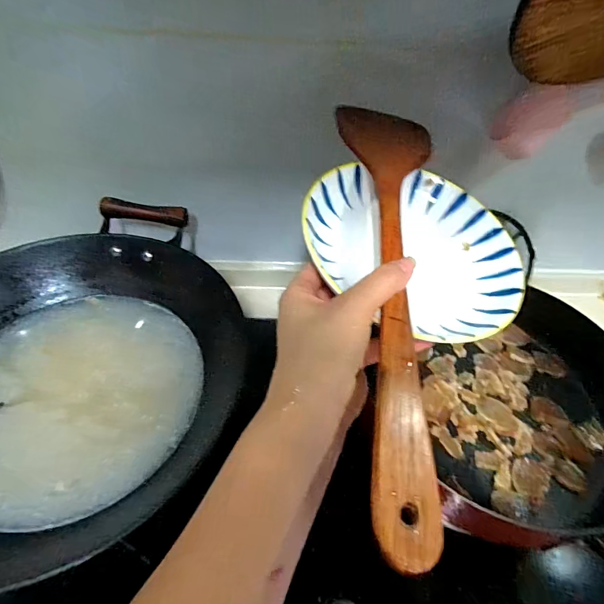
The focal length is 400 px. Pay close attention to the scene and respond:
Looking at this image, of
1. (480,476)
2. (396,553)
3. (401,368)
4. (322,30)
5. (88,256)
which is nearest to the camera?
(396,553)

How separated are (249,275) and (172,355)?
20.6 cm

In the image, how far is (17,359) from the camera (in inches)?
17.26

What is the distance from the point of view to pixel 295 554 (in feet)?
0.75

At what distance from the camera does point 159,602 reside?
0.21 metres

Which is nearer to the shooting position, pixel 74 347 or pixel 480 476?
pixel 480 476

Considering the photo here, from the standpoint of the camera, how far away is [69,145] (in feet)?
1.98

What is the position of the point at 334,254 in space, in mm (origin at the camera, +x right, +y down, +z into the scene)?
(26, -38, 316)

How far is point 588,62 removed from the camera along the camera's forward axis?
0.36 metres

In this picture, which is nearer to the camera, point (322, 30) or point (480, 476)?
point (480, 476)

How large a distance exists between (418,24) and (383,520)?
32.19 inches

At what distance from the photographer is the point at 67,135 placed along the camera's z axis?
23.47 inches

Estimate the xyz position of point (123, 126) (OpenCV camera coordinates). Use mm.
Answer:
(-295, -292, 661)

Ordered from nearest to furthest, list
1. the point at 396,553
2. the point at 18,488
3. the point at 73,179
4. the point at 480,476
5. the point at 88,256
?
1. the point at 396,553
2. the point at 18,488
3. the point at 480,476
4. the point at 88,256
5. the point at 73,179

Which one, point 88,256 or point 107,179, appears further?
point 107,179

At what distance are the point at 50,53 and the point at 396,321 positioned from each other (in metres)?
0.62

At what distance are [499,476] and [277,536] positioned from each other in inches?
10.83

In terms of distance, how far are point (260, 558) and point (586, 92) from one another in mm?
569

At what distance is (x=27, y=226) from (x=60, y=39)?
10.61 inches

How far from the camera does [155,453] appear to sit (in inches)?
14.83

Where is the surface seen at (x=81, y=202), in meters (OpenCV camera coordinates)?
(-0.362, -0.163, 0.655)

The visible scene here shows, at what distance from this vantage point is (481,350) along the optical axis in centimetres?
50.0

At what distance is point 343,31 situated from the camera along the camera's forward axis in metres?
0.73
